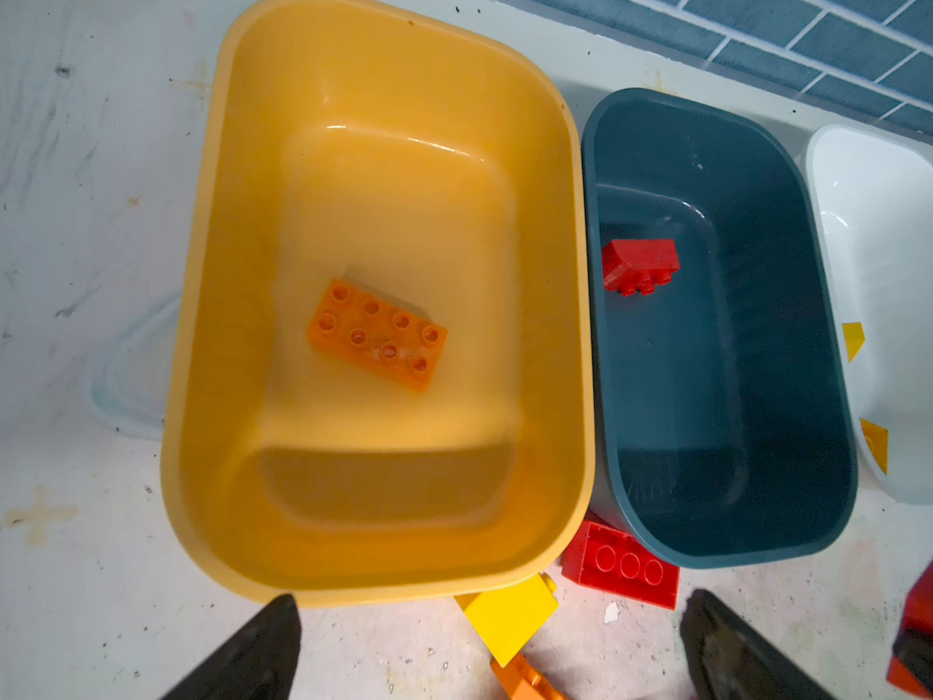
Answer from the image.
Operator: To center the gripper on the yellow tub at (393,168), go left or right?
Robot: left
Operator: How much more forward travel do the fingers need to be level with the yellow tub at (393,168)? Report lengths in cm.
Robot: 20.8 centimetres
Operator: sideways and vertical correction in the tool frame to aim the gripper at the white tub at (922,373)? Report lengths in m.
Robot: right by 0.333 metres, down by 0.042 metres
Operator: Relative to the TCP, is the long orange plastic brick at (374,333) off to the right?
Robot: no
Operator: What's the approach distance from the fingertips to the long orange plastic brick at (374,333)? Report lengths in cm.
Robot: 12.9 centimetres
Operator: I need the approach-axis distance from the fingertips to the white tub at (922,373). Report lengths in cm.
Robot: 20.5 centimetres
